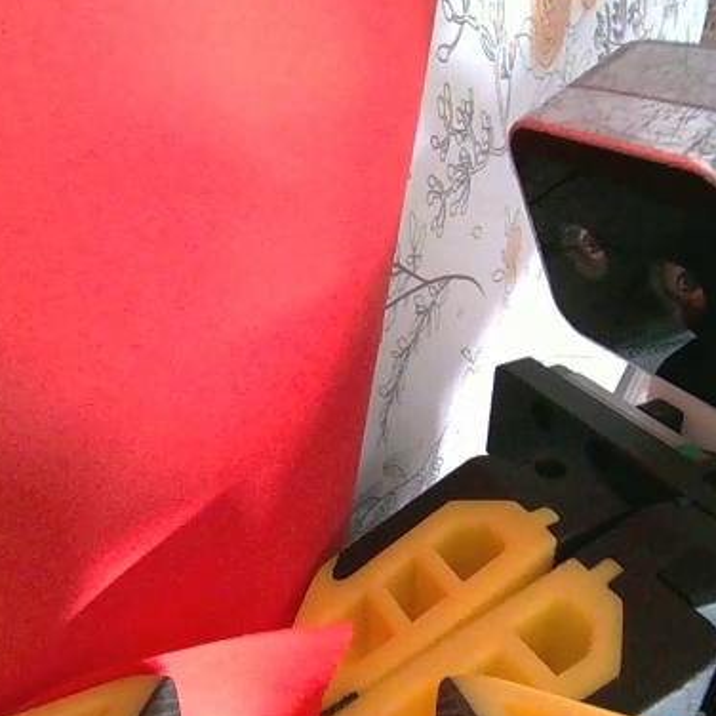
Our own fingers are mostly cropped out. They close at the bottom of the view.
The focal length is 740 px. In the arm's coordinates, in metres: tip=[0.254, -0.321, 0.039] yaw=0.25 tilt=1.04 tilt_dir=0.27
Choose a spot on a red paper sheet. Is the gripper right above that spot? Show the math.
Red paper sheet: at (115, 197)
Where the gripper would land: (218, 669)
Offset right in the picture ≈ 0.000 m
Offset up in the picture ≈ 0.061 m
Picture right, in the arm's axes = (cos(yaw), sin(yaw)) = (cos(0.25), sin(0.25)) = (0.969, 0.247)
Picture up, in the arm's axes = (-sin(yaw), cos(yaw)) = (-0.247, 0.969)
Move = offset right × picture right + offset up × picture up = 0.000 × (0.969, 0.247) + 0.061 × (-0.247, 0.969) = (-0.015, 0.059) m
Target = tip + move = (0.254, -0.321) + (-0.015, 0.059) = (0.239, -0.262) m
Distance to move = √((-0.015)² + 0.059²) = 0.061 m
Lined up (within 0.02 m)? 0.061 ≥ 0.02, so no
